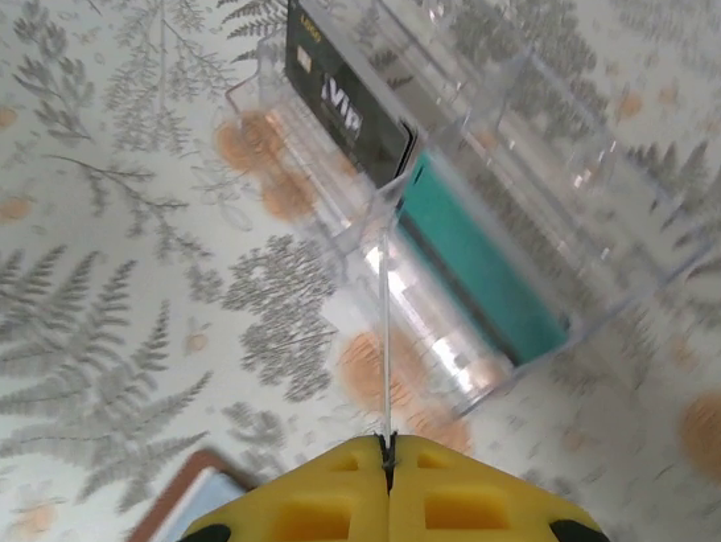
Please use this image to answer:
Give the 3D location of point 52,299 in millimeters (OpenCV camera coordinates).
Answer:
(-155, 14, 263)

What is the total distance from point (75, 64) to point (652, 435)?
14.83 inches

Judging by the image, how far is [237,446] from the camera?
0.243 metres

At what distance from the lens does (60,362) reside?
0.831ft

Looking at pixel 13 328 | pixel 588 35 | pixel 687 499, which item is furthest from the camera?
pixel 588 35

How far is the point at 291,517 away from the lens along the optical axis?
0.070m

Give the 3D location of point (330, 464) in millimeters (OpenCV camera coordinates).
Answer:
(-5, 30, 80)

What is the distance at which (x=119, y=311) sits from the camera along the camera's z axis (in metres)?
0.262

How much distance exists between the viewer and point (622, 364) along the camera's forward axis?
258 millimetres

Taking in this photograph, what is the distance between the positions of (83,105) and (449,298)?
0.768 feet

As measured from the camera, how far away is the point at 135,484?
23.7cm

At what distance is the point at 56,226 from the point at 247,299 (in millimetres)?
110

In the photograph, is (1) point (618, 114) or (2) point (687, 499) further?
(1) point (618, 114)

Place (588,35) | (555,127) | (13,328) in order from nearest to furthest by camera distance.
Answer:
(13,328) < (555,127) < (588,35)

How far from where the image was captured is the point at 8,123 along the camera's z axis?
0.963 feet

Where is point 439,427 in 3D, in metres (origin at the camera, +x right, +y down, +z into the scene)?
(0.038, 0.075, 0.247)

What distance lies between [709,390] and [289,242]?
0.229m

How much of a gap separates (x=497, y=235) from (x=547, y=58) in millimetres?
180

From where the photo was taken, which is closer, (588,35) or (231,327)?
(231,327)

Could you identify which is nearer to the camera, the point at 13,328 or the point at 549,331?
the point at 549,331

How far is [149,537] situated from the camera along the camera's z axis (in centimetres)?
22.9

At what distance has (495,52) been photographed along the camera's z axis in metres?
0.316

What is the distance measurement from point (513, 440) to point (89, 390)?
0.204m
